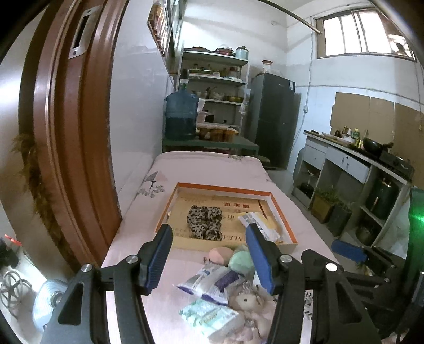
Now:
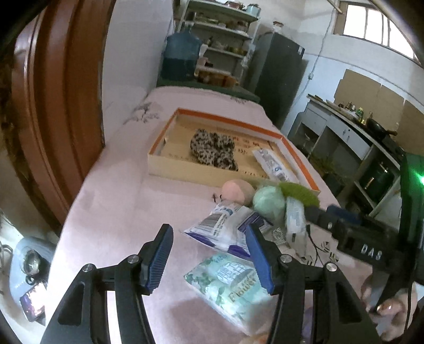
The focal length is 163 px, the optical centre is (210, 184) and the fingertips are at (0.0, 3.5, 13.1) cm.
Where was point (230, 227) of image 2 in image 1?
[207, 283]
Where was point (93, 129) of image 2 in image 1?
[111, 207]
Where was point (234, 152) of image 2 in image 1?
[223, 220]
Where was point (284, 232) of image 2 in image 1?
[251, 284]
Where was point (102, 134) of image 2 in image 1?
[119, 211]
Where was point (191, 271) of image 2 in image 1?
[182, 309]
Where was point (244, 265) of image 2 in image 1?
[212, 305]
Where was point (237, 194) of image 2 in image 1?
[218, 258]
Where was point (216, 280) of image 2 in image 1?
[195, 314]
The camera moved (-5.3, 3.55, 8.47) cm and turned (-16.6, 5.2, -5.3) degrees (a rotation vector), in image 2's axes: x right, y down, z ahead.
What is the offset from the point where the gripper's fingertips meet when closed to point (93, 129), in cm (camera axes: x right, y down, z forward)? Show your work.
In image 1: (111, 207)
Lens distortion: too large to triangulate
Depth by eye ~ 19.6 cm
Right of the camera ~ -18.3 cm
Down from the camera ~ -8.6 cm
Offset = (right, down, depth) - fingertips = (-18.3, -8.6, 19.6) - (0.0, 3.5, 13.1) = (-18.3, -12.1, 6.5) cm
Between the fingers? no
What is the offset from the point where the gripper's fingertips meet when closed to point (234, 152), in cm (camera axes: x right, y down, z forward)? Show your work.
In image 1: (223, 220)
Lens distortion: small
Corrected for the turn = (223, 220) rotated by (16.6, -5.2, 5.3) degrees = (207, 173)
Shift in x = 207 - 234 = -27 px
Pixels from centre = 207 - 210 = -3 px
Depth = (focal length * move right - pixels from centre * move ahead) / shift = (163 * (-5.3) - (-3) * 8.47) / (-27) = (-863.9 - (-25.41)) / (-27) = -838.49 / (-27) = 31.1 cm
Right of the camera ~ 4.7 cm
Down from the camera ~ -6.4 cm
Offset = (right, down, depth) - fingertips = (4.7, -6.4, 31.1) - (0.0, 3.5, 13.1) = (4.7, -9.9, 18.0) cm
Between the fingers? no
